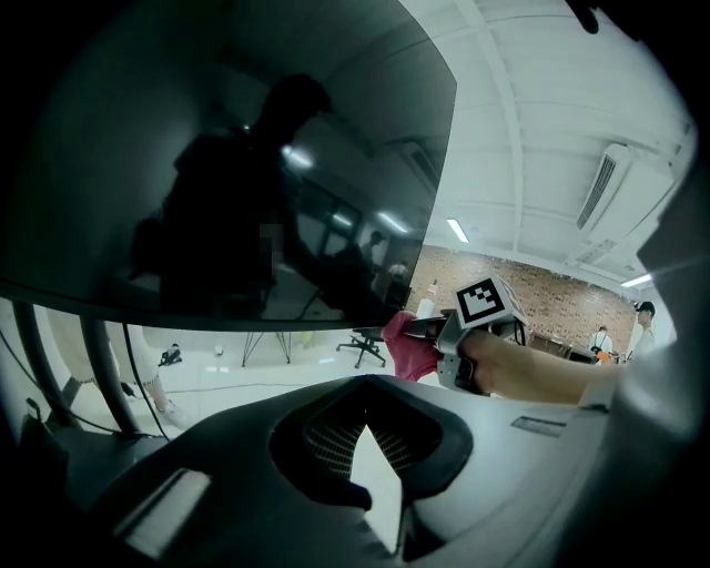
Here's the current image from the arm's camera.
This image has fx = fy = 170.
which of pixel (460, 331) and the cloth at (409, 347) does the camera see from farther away the cloth at (409, 347)
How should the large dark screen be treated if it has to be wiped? Gently, with a soft dry cloth
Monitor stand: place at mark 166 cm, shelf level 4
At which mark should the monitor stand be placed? The monitor stand should be placed at the 166 cm mark.
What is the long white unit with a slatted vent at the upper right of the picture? It looks like an air conditioner mounted on the ceiling.
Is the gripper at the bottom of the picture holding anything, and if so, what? Nothing that can be clearly seen
